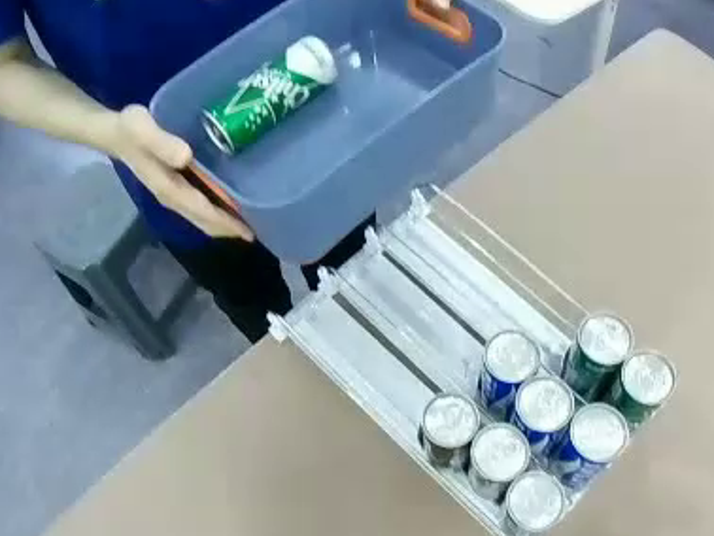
Poking the green can near (645,382) so it moves toward the image's vertical centre line: right or left side?
[A] right
[B] left
A
Suppose a fan blew on the green can near (645,382) from the side that faces away from the centre of the picture. Which way would it get pushed, left or right?
[A] right
[B] left
B
Starting at the middle of the photo, does the path to the blue-and-white can near (594,440) head away from or towards the right border?
[A] towards
[B] away from
A
